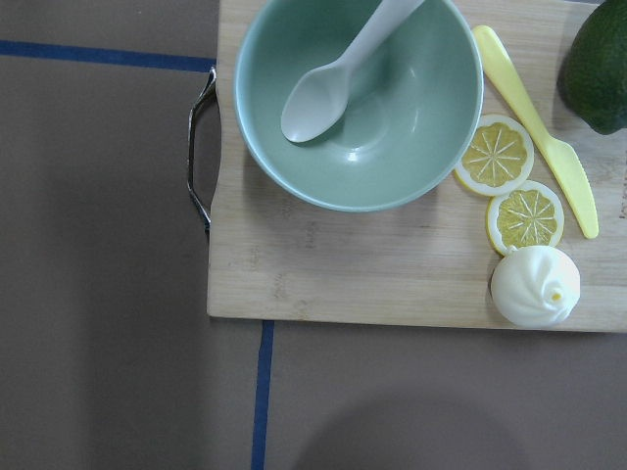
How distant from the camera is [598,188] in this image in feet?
1.109

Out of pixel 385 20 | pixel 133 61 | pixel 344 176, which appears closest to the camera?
pixel 385 20

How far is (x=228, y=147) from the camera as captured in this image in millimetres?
317

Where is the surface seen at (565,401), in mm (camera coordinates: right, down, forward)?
(195, 131, 350)

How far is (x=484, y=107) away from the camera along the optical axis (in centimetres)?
32.8

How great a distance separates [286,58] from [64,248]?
205 mm

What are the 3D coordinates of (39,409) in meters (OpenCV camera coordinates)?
(-0.200, 0.129, 0.329)

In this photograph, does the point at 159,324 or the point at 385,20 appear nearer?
the point at 385,20

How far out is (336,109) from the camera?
0.939ft

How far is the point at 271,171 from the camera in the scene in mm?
252

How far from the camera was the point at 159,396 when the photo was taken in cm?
33.3

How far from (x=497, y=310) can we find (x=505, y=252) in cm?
4.4

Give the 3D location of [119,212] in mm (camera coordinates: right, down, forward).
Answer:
(-140, -15, 323)

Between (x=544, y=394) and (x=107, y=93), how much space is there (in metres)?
0.393

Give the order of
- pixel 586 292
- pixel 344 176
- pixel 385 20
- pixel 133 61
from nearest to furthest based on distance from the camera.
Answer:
pixel 385 20 → pixel 344 176 → pixel 133 61 → pixel 586 292

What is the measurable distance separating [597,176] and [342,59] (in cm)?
21.5

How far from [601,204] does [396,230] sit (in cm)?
15.7

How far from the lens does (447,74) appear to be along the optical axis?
0.272 metres

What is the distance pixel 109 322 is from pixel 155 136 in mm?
138

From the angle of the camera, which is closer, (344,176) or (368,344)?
(344,176)

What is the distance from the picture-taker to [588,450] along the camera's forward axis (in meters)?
0.354

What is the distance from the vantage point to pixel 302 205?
12.71 inches
